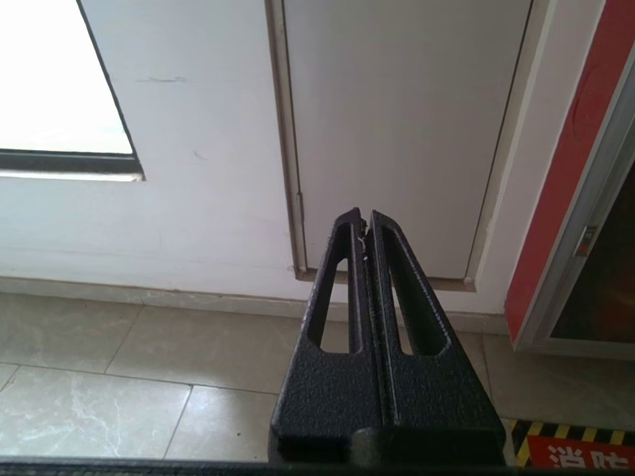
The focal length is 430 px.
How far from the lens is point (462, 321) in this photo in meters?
1.395

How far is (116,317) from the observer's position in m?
1.545

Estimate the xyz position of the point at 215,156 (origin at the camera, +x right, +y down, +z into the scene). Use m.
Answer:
(-0.269, -0.216, 1.146)

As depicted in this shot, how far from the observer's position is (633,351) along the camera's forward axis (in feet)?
3.632

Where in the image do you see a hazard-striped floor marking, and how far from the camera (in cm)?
(624, 449), 110.9 cm

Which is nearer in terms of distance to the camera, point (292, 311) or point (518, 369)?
point (518, 369)

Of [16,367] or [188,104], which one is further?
[16,367]

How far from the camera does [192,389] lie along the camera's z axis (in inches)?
51.87

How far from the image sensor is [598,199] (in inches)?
33.49

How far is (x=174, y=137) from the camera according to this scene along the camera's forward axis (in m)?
1.129

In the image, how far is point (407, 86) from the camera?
0.985 metres

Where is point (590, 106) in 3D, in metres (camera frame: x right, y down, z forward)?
(0.534, -0.257, 0.827)

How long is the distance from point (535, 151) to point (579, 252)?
0.254 m

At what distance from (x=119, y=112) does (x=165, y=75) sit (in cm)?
17.8

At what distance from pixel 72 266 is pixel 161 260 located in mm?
357

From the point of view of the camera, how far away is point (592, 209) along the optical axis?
34.08 inches

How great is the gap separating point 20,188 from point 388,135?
1.124 m
